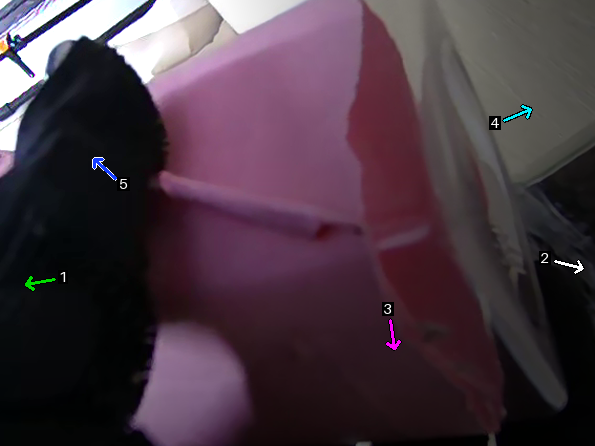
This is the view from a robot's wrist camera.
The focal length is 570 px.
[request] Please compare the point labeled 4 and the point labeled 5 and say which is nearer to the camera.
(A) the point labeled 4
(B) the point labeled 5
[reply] B
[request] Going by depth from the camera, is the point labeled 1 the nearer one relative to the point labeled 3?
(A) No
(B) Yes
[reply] B
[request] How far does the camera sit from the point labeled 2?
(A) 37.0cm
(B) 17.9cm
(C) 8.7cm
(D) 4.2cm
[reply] B
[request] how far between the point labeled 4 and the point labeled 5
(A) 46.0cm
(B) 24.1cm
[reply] A
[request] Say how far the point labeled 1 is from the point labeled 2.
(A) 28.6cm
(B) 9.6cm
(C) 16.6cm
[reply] C
